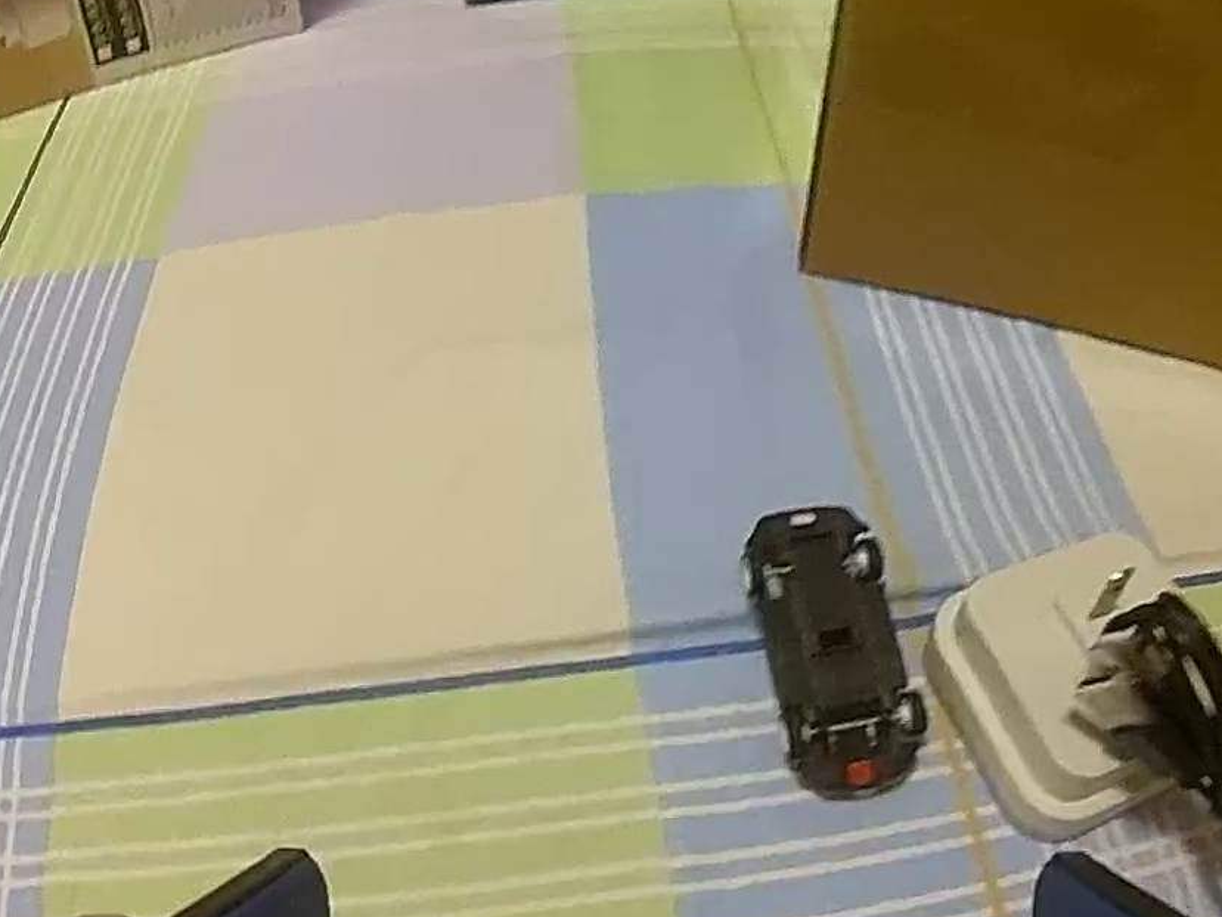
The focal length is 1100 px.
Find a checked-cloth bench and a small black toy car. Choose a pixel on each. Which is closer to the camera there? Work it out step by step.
Checked-cloth bench: pixel (362, 396), depth ≈ 29.6 cm
Small black toy car: pixel (837, 650), depth ≈ 24.3 cm
Comparison: 24.3 < 29.6
Closer: small black toy car
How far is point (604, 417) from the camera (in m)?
0.296
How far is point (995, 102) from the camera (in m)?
0.262
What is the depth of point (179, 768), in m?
0.235
